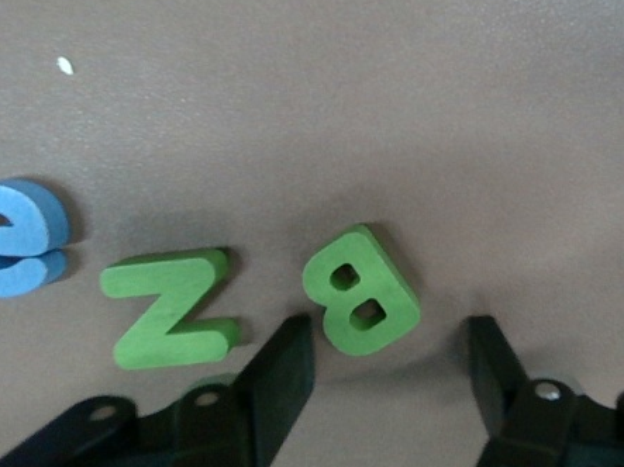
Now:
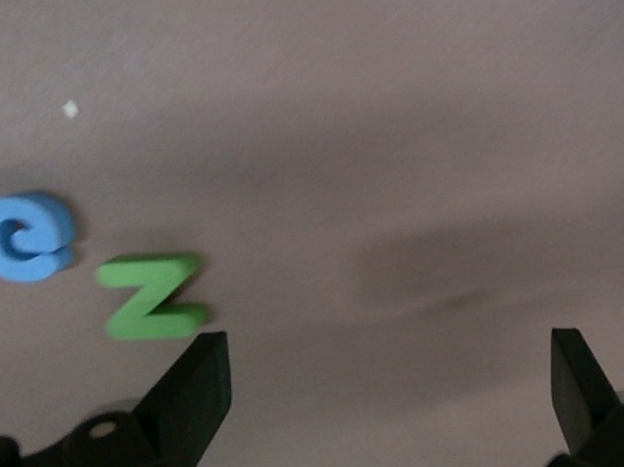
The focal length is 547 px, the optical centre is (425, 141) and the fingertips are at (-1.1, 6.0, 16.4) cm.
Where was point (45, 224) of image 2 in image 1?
[31, 218]
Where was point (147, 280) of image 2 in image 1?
[166, 286]
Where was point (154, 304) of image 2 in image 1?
[175, 318]
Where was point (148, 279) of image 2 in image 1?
[168, 283]
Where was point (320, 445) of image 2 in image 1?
out of view
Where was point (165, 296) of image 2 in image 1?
[190, 306]
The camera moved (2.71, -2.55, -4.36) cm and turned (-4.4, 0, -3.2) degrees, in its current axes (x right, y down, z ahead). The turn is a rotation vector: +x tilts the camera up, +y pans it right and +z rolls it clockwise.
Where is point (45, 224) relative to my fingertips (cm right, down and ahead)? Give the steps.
Same point in image 1: (31, 218)
Lens distortion: small
With the camera's turn undone = (31, 218) rotated by (4.4, 0, 3.2) degrees = (31, 154)
Shift in y = 154 − 224 = -70 px
Pixels from centre = 154 − 141 = 13 px
Depth = (focal length × move down − pixels from centre × move ahead) ÷ shift = (547 × (-2.55) − 13 × (-4.36)) ÷ (-70) = (-1394.85 − (-56.68)) ÷ (-70) = -1338.17 ÷ (-70) = 19.1 cm
Right of the camera ≈ -13.5 cm
Down from the camera ≈ 2.9 cm
Offset = (right, down, depth) − fingertips = (-13.5, 2.9, 19.1) − (-1.1, 6.0, 16.4) = (-12.4, -3.1, 2.7) cm
Would closing now pinch that exact spot? no
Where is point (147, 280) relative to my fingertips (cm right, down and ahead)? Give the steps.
Same point in image 1: (166, 286)
Lens distortion: small
With the camera's turn undone = (166, 286) rotated by (4.4, 0, 3.2) degrees = (164, 228)
Shift in y = 228 − 280 = -52 px
Pixels from centre = 228 − 141 = 87 px
Depth = (focal length × move down − pixels from centre × move ahead) ÷ shift = (547 × (-2.55) − 87 × (-4.36)) ÷ (-52) = (-1394.85 − (-379.32)) ÷ (-52) = -1015.53 ÷ (-52) = 19.5 cm
Right of the camera ≈ -10.1 cm
Down from the camera ≈ 5.0 cm
Offset = (right, down, depth) − fingertips = (-10.1, 5.0, 19.5) − (-1.1, 6.0, 16.4) = (-9.0, -1.0, 3.1) cm
Would closing now pinch that exact spot? no
